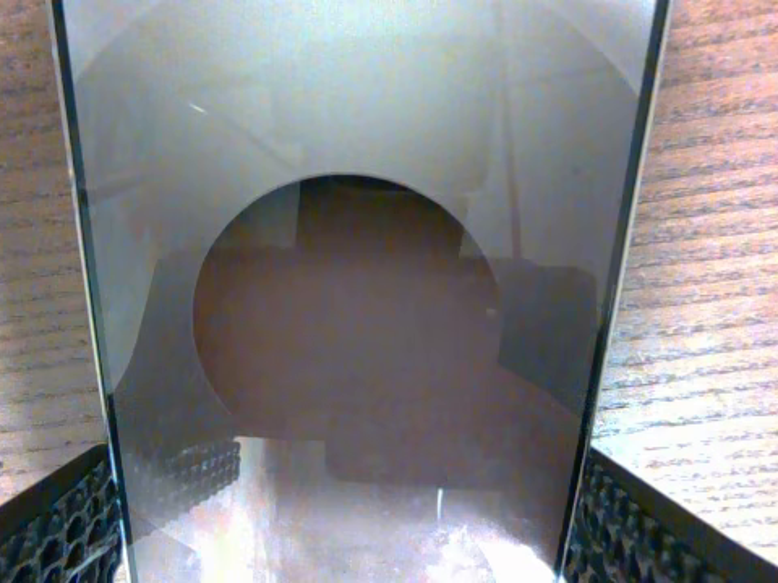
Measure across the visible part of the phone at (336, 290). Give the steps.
Actual size ≈ 8.6 cm
Edge pixels: (88, 290), (618, 290)
Size in the image = 618 − 88 = 530 px
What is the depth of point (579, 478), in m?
0.094
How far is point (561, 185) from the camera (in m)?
0.078
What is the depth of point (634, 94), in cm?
7.5
